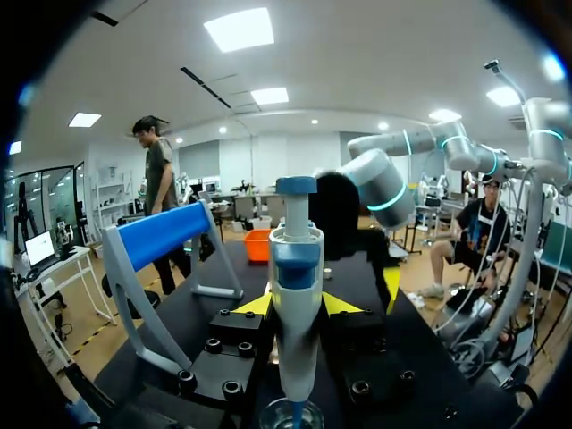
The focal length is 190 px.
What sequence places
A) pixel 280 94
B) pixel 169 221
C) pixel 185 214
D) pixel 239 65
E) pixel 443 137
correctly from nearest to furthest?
pixel 169 221
pixel 185 214
pixel 443 137
pixel 239 65
pixel 280 94

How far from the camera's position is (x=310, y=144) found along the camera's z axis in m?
5.125

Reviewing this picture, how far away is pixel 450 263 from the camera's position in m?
1.371

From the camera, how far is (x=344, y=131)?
502.0cm

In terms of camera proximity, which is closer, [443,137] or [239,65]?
[443,137]

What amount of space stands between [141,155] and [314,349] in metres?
5.817

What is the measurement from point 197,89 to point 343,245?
10.406 feet

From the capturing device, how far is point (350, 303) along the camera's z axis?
446mm

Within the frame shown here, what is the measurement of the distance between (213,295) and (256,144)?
18.068 feet

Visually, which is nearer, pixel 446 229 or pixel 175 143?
pixel 446 229

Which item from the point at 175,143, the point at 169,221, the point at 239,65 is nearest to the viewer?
the point at 169,221

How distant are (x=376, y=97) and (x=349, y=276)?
11.698 feet

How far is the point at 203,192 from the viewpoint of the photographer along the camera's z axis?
2.643 m

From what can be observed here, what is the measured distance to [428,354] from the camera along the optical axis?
0.763ft

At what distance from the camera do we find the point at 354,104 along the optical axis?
3.153 meters

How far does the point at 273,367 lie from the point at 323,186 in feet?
1.009

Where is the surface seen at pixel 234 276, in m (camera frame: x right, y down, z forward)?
(-0.163, 0.141, 0.477)

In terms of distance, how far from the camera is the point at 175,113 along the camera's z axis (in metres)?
2.632

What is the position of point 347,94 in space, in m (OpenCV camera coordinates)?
(0.920, -2.315, 2.729)

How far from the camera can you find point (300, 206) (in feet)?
0.269

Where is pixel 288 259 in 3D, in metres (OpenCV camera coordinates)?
(-0.003, 0.015, 0.079)

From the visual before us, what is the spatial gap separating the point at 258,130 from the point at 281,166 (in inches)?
49.27

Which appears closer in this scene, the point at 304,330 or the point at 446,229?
the point at 304,330
